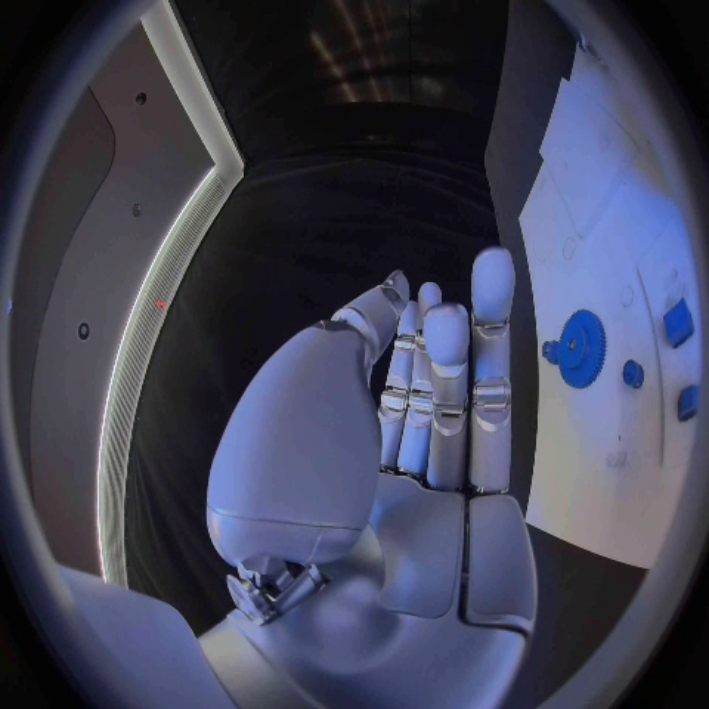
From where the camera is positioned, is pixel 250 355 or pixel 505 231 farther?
pixel 250 355

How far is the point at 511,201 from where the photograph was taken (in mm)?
301

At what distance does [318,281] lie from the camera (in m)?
0.74

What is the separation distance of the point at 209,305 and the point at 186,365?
261 millimetres

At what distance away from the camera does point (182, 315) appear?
84.7 centimetres

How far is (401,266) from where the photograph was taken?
2.310 ft

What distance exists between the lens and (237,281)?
825mm

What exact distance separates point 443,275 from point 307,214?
65.1 cm

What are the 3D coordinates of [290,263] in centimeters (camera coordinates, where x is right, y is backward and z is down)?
(-28.5, -79.1, -31.5)

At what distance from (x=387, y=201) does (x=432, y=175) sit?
0.29 meters

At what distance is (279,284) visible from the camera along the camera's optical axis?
0.77 metres

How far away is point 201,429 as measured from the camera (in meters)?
0.67

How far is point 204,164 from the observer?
840 mm

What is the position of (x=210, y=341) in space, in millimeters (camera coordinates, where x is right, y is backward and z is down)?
(-664, -766, -52)

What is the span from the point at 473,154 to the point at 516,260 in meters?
0.91

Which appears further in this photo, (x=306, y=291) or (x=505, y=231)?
(x=306, y=291)

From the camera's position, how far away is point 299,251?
2.620 ft

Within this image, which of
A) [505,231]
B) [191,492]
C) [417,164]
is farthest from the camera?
[417,164]

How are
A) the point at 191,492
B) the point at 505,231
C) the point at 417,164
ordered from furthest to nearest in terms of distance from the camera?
the point at 417,164 > the point at 191,492 > the point at 505,231

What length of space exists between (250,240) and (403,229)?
754 millimetres

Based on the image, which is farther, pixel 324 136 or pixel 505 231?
pixel 324 136

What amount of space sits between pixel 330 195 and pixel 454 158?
71.1 cm

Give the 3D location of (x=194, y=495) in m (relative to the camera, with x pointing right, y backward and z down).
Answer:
(-0.659, -0.575, 0.451)
